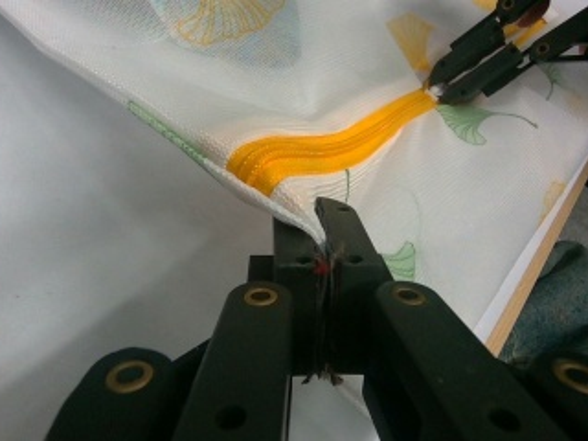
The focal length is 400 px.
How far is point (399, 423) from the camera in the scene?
6.7 cm

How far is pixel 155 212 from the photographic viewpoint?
13.2 centimetres

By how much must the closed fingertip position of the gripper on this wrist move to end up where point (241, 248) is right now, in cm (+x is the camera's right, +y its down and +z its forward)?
(-2.1, 0.2, 1.4)

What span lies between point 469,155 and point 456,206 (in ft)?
0.13

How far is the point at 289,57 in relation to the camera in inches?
7.16

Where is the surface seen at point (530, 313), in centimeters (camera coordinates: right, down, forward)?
(18.4, 7.2, 31.9)

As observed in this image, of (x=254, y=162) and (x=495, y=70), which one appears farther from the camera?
(x=495, y=70)

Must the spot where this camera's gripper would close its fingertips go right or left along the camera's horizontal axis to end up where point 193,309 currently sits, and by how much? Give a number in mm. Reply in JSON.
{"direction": "left", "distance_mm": 35}

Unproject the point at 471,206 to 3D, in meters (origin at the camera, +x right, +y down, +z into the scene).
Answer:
(0.085, -0.007, 0.195)

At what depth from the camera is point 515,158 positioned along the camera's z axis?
0.23 m

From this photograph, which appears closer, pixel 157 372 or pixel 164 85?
pixel 157 372

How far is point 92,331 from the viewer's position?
4.29 inches

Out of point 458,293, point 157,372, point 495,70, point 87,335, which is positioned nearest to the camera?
point 157,372

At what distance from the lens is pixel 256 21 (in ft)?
0.57

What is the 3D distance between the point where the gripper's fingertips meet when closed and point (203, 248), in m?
0.04

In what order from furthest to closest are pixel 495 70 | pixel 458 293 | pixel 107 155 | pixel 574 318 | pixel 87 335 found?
pixel 574 318, pixel 495 70, pixel 458 293, pixel 107 155, pixel 87 335

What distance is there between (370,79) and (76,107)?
0.14 meters

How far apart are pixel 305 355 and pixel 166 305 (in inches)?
2.27

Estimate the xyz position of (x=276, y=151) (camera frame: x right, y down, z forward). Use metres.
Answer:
(-0.006, -0.024, 0.141)

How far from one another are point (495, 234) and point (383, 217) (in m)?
0.06

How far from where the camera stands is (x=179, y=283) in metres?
0.12

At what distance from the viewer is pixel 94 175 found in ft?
0.42

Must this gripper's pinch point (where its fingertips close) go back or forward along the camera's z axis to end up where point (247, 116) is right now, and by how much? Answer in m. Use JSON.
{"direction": "forward", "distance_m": 0.044}

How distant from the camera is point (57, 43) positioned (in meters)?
0.12

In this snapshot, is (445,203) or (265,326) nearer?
(265,326)

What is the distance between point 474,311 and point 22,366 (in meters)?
0.16
